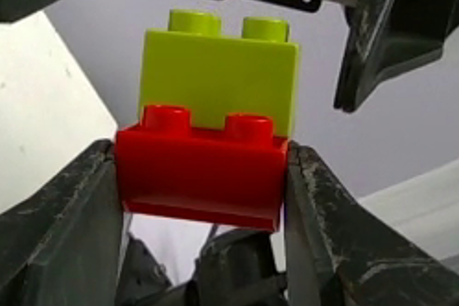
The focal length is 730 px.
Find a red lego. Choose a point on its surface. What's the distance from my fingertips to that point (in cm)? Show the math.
Where the fingertips would meet: pixel (203, 160), depth: about 14.9 cm
Red lego: pixel (183, 172), depth: about 13.3 cm
Forward = object depth - fingertip depth = 13.3 - 14.9 = -1.6 cm
Right of the fingertips: about -0.3 cm
Down from the fingertips: about 0.0 cm
Distance = sqrt(forward^2 + right^2 + down^2) = sqrt((-1.6)^2 + (-0.3)^2 + 0.0^2) = 1.6 cm
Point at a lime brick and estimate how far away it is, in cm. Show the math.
Position in the image: (203, 70)
Edges: (142, 64), (296, 79)
Apparent size = sqrt((296 - 142)^2 + (79 - 64)^2) = 155 px
Actual size: about 3.1 cm
Distance = focal length * actual size / apparent size = 730 * 3.1 / 155 = 14.6 cm
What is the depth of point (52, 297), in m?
0.085
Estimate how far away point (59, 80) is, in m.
0.687
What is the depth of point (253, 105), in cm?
14.4
